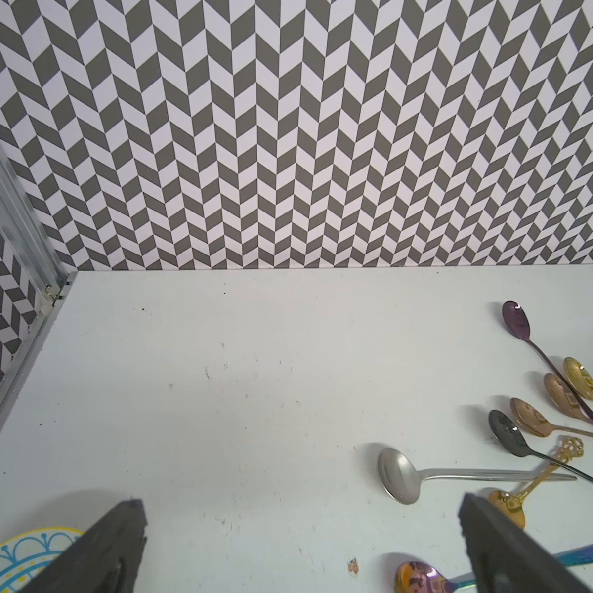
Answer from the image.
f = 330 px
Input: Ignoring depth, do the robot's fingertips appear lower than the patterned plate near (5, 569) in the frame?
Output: No.
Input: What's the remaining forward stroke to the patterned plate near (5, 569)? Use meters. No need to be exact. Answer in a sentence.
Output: The approach depth from the fingertips to the patterned plate near (5, 569) is about 0.09 meters.
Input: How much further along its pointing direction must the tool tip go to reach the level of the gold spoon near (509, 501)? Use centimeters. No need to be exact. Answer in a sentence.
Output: Counting only the direction the gripper points, the gold spoon near (509, 501) is ahead of the jaw tips by 14 centimeters.
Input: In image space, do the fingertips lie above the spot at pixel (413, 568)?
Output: Yes.
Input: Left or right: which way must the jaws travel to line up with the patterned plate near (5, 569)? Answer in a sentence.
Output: The patterned plate near (5, 569) lies to the gripper's left.
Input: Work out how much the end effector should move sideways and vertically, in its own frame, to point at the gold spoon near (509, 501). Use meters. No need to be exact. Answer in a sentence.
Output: The sideways and vertical offset from the gripper's axis to the gold spoon near (509, 501) is 0.21 meters right and 0.20 meters down.
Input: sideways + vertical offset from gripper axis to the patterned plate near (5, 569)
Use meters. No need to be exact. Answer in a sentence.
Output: The alignment correction needed for the patterned plate near (5, 569) in gripper coordinates is 0.22 meters left and 0.19 meters down.
